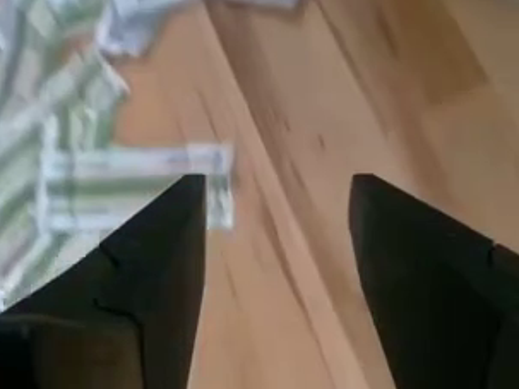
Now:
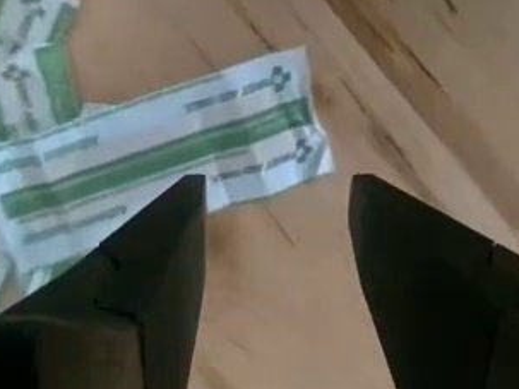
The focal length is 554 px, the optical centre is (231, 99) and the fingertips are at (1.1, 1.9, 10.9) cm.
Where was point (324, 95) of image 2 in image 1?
[238, 175]
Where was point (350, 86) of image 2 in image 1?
[254, 175]
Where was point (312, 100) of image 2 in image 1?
[230, 176]
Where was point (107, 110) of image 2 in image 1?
[121, 149]
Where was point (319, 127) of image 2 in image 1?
[229, 194]
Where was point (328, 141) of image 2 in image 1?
[232, 204]
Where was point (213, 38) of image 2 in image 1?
[190, 127]
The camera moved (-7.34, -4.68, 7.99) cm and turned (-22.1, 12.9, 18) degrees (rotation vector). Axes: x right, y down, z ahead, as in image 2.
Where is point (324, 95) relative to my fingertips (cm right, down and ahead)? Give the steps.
Match in image 1: (238, 175)
Lens distortion: small
Without the rotation = (238, 175) rotated by (22.1, -12.9, -18) degrees = (100, -26)
Shift in x = 100 − 324 = -224 px
Pixels from centre = 100 − 231 = -131 px
Depth = (focal length × move right − pixels from centre × move ahead) / shift = (554 × (-7.34) − (-131) × 7.99) / (-224) = (-4066.36 − (-1046.69)) / (-224) = -3019.67 / (-224) = 13.5 cm
Right of the camera = (x − centre x) × depth / focal length = (324 − 231) × 13.5 / 554 = 2.3 cm
Down from the camera = (y − centre y) × depth / focal length = (95 − 99) × 13.5 / 554 = -0.1 cm
Offset = (right, down, depth) − fingertips = (2.3, -0.1, 13.5) − (1.1, 1.9, 10.9) = (1.2, -2.0, 2.6) cm
Between the fingers? no
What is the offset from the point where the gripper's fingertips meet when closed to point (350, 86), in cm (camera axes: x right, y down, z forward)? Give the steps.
Match in image 1: (254, 175)
Lens distortion: small
Without the rotation = (254, 175) rotated by (22.1, -12.9, -18) degrees = (116, -31)
Shift in x = 116 − 350 = -234 px
Pixels from centre = 116 − 231 = -115 px
Depth = (focal length × move right − pixels from centre × move ahead) / shift = (554 × (-7.34) − (-115) × 7.99) / (-234) = (-4066.36 − (-918.85)) / (-234) = -3147.51 / (-234) = 13.5 cm
Right of the camera = (x − centre x) × depth / focal length = (350 − 231) × 13.5 / 554 = 2.9 cm
Down from the camera = (y − centre y) × depth / focal length = (86 − 99) × 13.5 / 554 = -0.3 cm
Offset = (right, down, depth) − fingertips = (2.9, -0.3, 13.5) − (1.1, 1.9, 10.9) = (1.8, -2.2, 2.6) cm
Between the fingers? no
